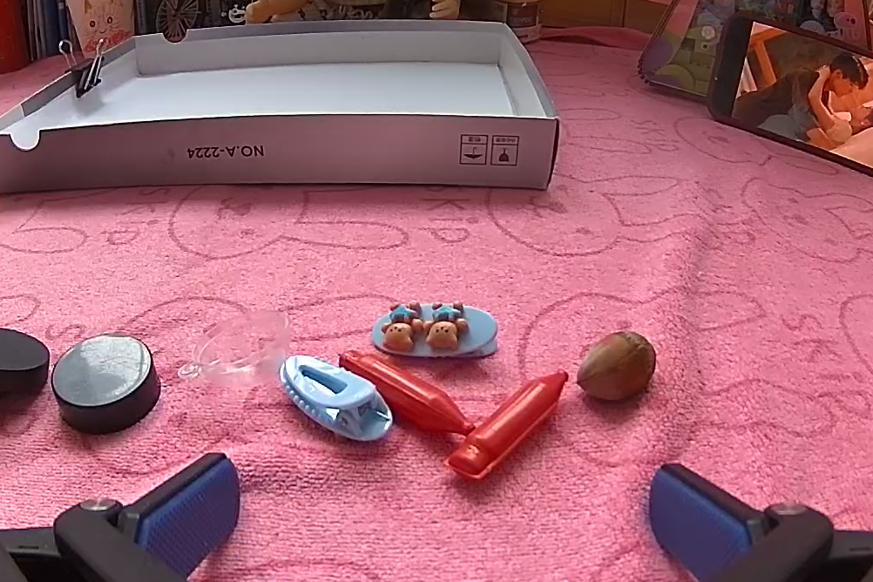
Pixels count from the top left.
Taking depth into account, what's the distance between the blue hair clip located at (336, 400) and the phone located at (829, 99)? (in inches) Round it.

approx 15 in

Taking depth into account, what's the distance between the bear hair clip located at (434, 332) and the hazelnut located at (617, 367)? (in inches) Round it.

approx 2 in

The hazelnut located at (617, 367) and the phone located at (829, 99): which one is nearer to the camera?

Going with the hazelnut.

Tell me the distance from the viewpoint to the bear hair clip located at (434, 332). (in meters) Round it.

The depth is 0.19 m.

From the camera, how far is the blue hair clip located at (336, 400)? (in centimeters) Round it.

Around 17 cm.

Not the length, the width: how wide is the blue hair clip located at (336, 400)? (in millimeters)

About 17 mm.

